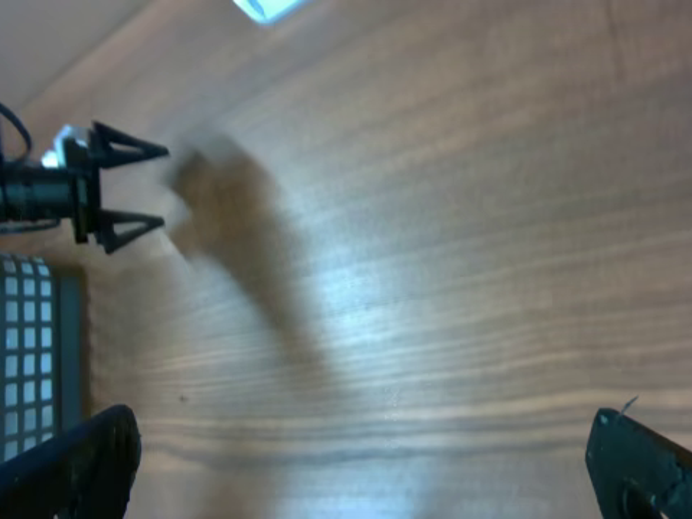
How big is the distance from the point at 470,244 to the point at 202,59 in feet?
1.450

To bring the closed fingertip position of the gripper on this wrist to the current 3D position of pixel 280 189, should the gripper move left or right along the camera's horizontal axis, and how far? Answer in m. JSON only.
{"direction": "left", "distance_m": 0.076}

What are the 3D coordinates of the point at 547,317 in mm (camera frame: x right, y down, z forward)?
(161, 47, 367)

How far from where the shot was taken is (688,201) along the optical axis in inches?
12.75

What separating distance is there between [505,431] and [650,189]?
0.219 metres

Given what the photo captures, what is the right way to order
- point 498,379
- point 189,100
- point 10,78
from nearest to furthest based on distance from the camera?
point 498,379 → point 189,100 → point 10,78

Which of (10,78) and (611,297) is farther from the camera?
(10,78)

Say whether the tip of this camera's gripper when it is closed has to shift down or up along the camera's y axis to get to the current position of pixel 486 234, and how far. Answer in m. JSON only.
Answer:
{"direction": "up", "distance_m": 0.056}

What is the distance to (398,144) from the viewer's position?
452mm

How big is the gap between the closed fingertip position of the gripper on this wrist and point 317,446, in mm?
406

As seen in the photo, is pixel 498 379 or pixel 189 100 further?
pixel 189 100

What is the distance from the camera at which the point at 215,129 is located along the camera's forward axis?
0.592m

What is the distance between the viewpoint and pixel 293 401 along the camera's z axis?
49.0cm

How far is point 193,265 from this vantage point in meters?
0.589

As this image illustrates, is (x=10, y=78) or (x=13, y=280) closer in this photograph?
(x=13, y=280)

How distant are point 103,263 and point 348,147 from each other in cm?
42.9

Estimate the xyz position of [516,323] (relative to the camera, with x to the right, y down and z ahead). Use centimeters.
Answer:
(14.1, 5.3, 37.9)

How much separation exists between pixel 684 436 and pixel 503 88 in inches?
11.90

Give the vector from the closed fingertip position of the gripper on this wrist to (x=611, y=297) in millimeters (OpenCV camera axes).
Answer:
(198, -6, 249)

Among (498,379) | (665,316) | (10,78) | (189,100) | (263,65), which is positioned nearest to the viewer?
(665,316)

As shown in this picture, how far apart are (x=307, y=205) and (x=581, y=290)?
0.281 m

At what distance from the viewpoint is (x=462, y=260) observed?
0.409 meters

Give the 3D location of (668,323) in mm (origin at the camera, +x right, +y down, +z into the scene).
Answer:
(231, 46, 324)

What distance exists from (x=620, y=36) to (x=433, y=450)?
374 mm

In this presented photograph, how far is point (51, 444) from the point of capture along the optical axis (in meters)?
0.075

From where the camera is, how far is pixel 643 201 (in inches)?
13.34

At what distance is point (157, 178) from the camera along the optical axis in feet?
2.112
